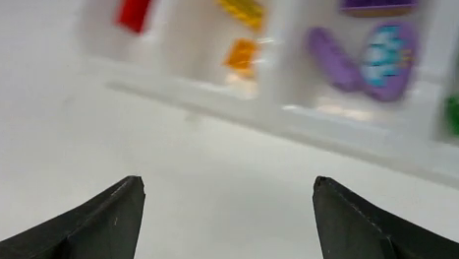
Q1. If the red lego at <133, 9> were pushed a little toward the left edge of the frame, would it get farther from the centre?
A1. yes

Q2. Would a small move of the gripper to the camera's right take it farther from the red lego at <133, 9>?
A2. yes

